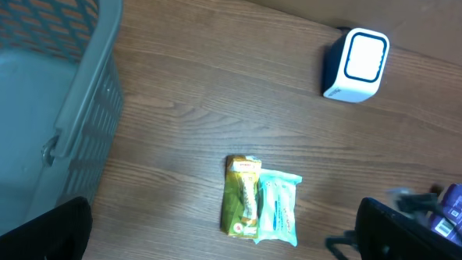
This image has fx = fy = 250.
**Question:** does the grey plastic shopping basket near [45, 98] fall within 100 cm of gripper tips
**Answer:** Yep.

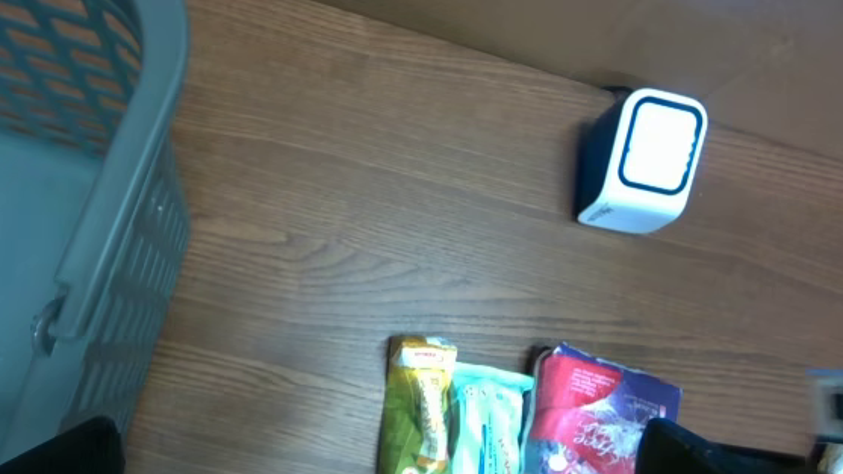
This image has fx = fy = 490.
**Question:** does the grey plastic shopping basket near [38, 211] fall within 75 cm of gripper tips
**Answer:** Yep.

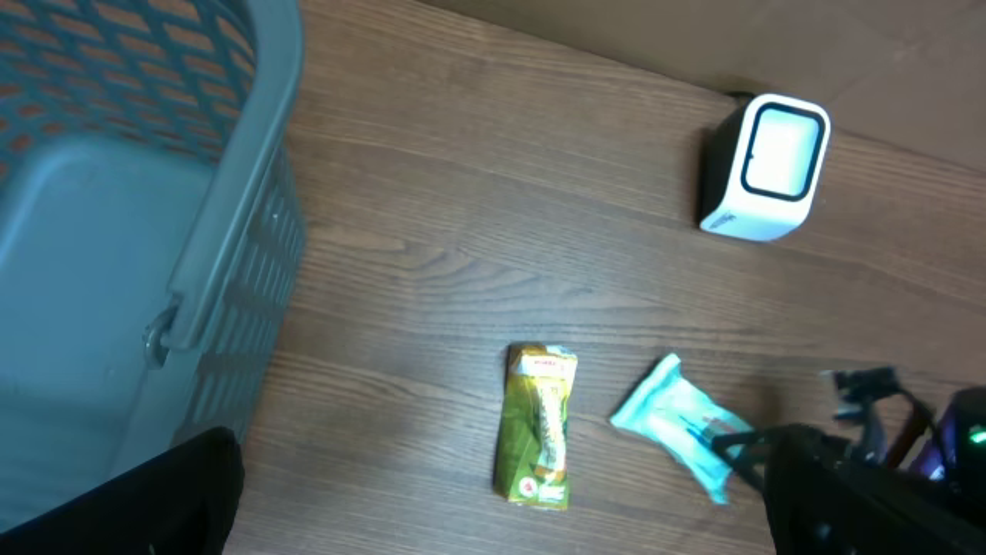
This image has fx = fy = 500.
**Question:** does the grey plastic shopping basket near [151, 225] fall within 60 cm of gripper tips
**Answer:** Yep.

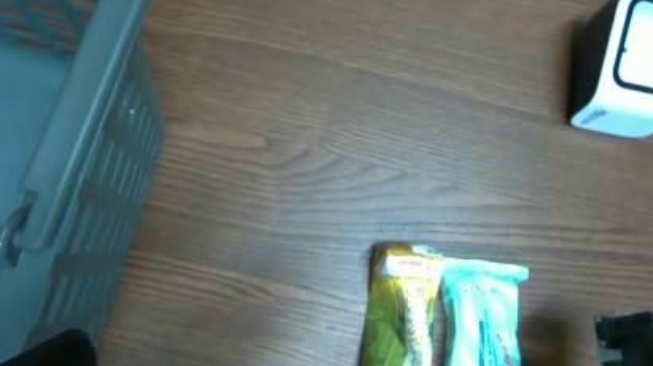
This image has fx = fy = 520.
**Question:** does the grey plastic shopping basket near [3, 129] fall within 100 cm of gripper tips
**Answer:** Yep.

